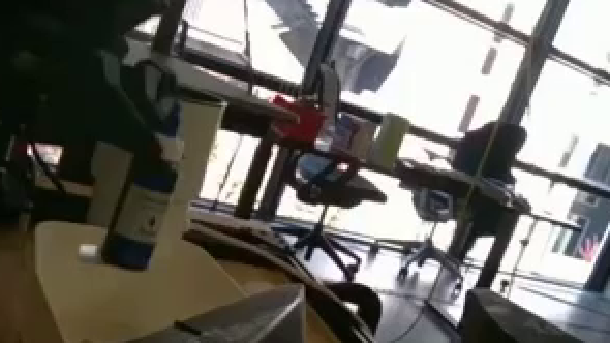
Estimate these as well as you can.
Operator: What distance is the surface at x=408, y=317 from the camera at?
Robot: about 365.7 centimeters
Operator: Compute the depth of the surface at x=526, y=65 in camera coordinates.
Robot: about 434.2 centimeters
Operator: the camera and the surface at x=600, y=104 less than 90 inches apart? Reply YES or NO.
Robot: NO
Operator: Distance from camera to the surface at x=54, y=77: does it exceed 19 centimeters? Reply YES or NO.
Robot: YES
